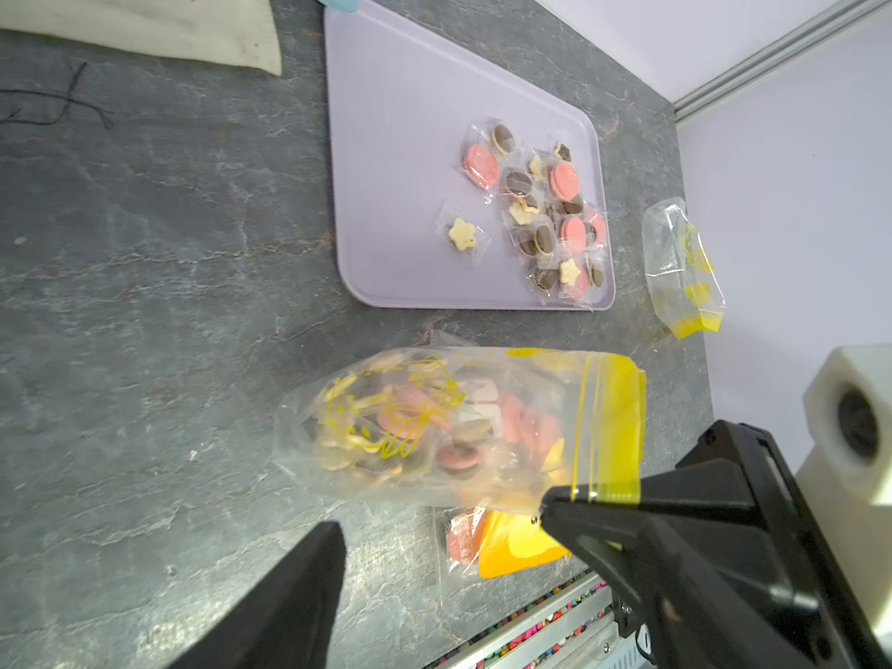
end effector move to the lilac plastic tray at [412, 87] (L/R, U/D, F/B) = left 7 centimeters; up 12 centimeters; forward 37 centimeters
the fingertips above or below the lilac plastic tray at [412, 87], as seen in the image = below
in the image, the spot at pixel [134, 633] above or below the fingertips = below
